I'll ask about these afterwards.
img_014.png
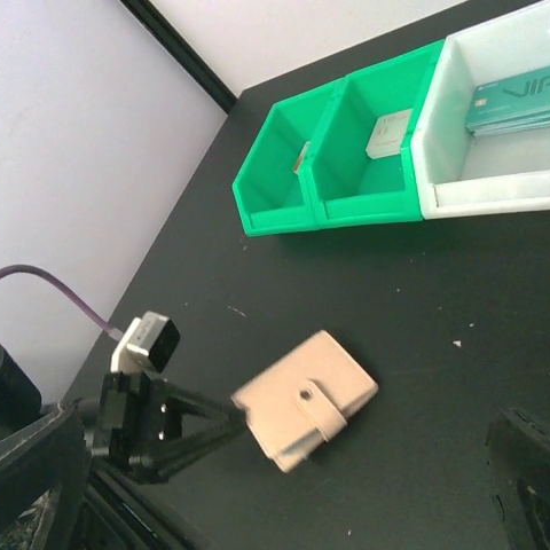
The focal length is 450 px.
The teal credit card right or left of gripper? Right
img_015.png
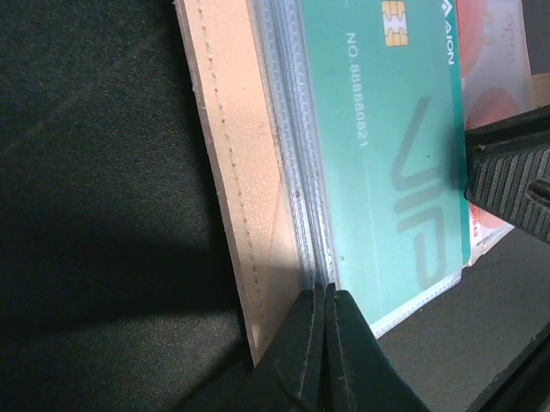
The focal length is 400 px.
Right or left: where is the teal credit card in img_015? Right
